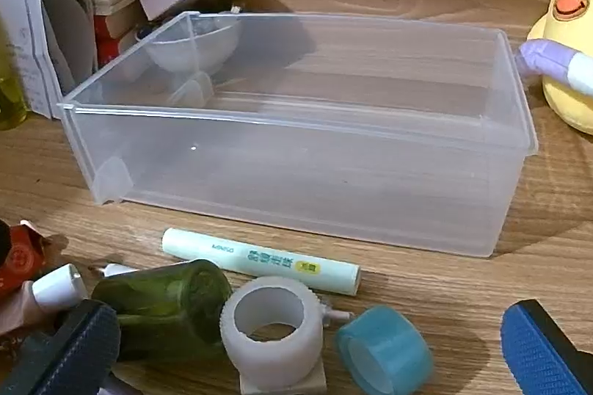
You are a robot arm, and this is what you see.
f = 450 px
### Does moving the green bottle located at (168,308) a short way to the right in the image take it farther from the blue tape roll located at (384,352)? Return JSON.
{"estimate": "no"}

### Which way should a virtual pan shift the view, right or left, so that the green bottle located at (168,308) drifts toward the centre? Return JSON.
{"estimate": "left"}

### To widen the gap between the blue tape roll located at (384,352) and the white tape roll located at (270,365), which way in the picture should the blue tape roll located at (384,352) be slid, right or left? Return JSON.
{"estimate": "right"}

